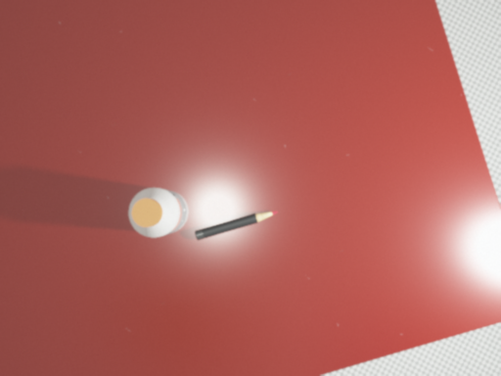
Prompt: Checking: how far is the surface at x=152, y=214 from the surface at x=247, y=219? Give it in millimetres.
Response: 145 millimetres

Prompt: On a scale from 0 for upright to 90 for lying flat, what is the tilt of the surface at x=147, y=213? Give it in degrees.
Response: 90 degrees

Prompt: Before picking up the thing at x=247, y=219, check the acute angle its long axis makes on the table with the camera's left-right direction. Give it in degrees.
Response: 16 degrees

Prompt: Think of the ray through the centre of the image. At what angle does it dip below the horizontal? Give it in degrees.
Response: 88 degrees

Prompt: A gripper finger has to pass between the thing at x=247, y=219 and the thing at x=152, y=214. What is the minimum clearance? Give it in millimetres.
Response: 17 millimetres

